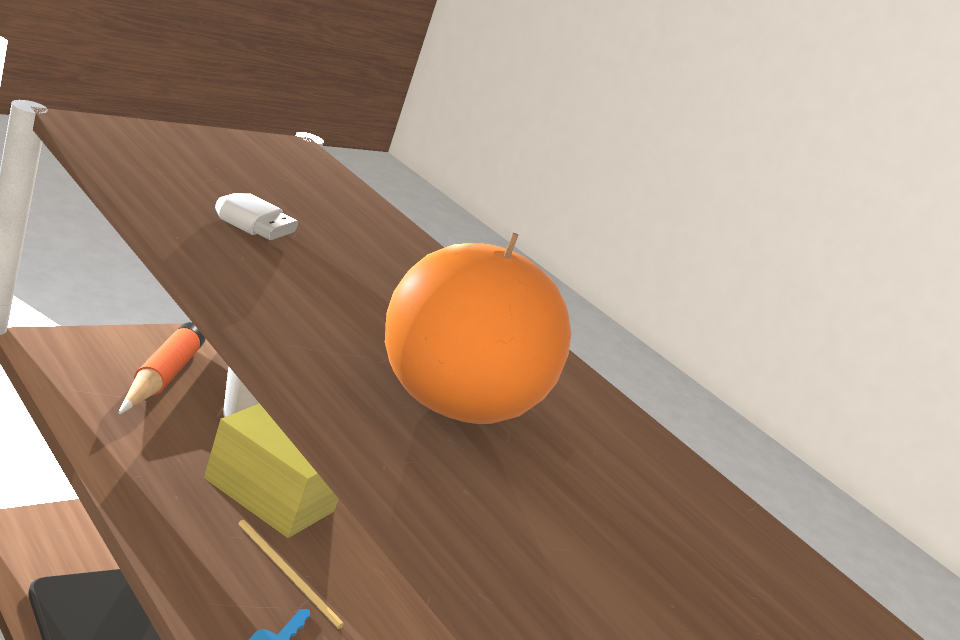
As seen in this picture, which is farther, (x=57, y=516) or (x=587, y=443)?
(x=57, y=516)

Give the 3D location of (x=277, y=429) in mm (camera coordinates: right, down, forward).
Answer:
(-109, 59, 586)

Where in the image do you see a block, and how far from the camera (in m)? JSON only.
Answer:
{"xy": [267, 472], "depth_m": 0.568}

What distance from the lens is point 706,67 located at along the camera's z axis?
11.848ft

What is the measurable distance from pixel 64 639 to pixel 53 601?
0.032 m

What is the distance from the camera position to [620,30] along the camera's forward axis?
3.870 m

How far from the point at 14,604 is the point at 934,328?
289.2cm

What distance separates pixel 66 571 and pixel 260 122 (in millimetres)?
3830

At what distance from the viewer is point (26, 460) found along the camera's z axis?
31.24 inches

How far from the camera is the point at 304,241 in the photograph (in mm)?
559

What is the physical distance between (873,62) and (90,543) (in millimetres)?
2982

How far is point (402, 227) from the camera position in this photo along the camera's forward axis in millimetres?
627

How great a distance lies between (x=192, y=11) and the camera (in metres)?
3.930

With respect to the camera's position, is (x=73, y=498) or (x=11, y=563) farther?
(x=73, y=498)

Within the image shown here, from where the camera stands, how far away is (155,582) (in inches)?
20.01

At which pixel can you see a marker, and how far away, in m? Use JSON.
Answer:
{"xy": [164, 365], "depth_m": 0.646}

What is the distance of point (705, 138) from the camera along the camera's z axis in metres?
3.622

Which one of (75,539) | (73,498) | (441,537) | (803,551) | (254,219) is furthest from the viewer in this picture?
(73,498)

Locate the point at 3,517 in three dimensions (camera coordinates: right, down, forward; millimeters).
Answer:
(-315, 131, 719)
